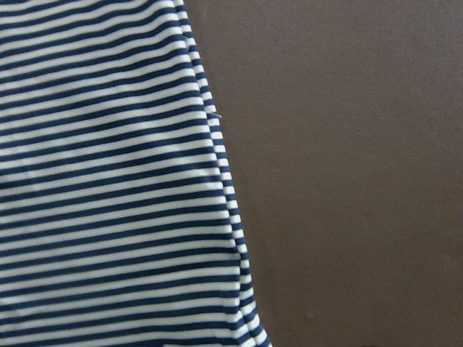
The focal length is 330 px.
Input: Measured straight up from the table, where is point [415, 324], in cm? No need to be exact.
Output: It's 0 cm up.
